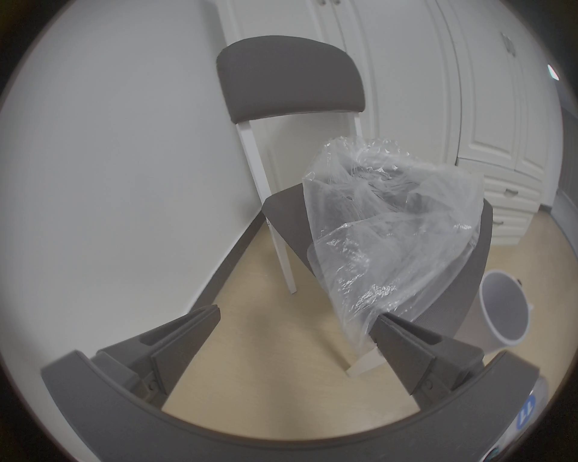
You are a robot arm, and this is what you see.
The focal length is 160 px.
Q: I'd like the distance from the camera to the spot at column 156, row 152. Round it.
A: 39 centimeters.
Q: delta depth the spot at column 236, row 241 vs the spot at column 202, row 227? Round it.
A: The spot at column 236, row 241 is 21 centimeters farther back.
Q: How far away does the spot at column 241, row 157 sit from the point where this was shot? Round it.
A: Somewhere near 84 centimeters.
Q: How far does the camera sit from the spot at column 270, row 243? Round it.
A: 90 centimeters.
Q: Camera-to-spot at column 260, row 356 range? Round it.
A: Approximately 43 centimeters.
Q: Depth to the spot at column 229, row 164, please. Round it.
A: 75 centimeters or so.
